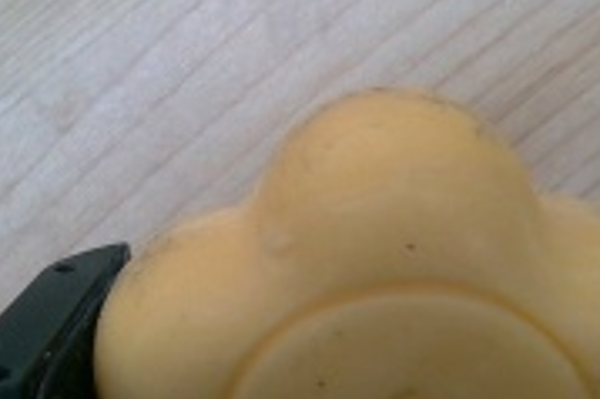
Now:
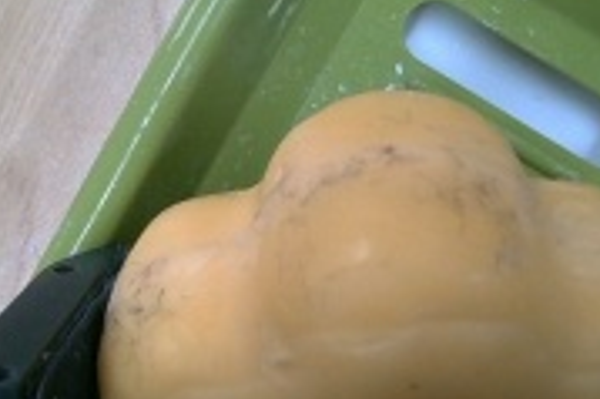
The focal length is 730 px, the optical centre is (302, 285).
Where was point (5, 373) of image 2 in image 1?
on the gripper
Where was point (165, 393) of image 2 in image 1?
moved
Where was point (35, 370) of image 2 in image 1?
on the gripper
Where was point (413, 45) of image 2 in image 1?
out of view
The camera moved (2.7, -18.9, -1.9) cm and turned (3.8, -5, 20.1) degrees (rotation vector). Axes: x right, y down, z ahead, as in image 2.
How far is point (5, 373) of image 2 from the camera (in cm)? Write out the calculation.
Match in image 1: it moves with the camera, so can't triangulate
Depth by eye ≈ 6.2 cm
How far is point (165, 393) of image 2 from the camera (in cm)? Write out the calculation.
Match in image 1: it moved, so can't triangulate
Depth by eye ≈ 6.3 cm
